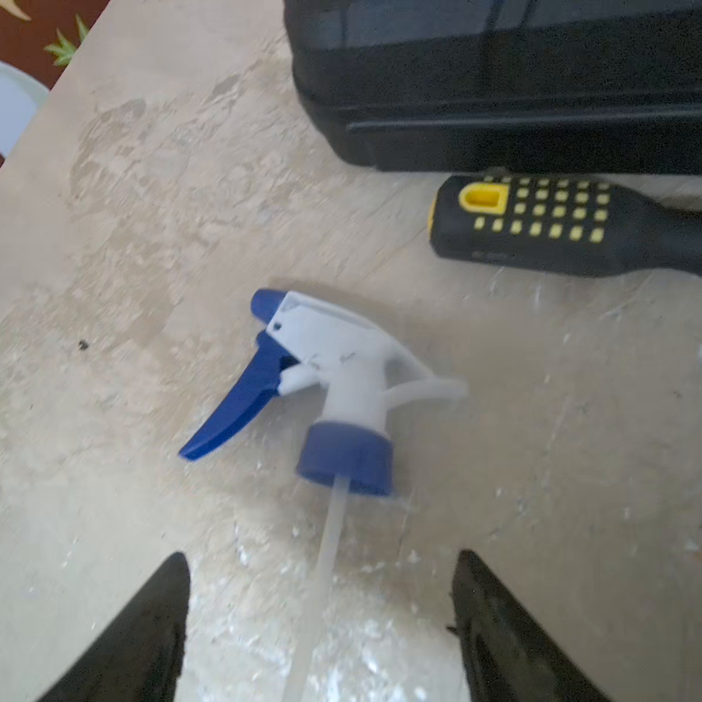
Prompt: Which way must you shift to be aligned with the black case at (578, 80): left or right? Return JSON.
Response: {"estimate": "right"}

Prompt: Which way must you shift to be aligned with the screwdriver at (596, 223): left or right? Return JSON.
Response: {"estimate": "right"}

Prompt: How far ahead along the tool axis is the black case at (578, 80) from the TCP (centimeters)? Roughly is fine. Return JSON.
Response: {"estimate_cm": 7}

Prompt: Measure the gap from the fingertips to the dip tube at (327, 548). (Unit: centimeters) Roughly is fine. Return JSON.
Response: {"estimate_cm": 5}

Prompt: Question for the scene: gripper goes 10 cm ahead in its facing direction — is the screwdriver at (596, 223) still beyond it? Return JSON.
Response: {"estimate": false}

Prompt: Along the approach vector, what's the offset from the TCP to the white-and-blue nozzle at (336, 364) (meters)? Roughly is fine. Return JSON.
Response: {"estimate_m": 0.06}

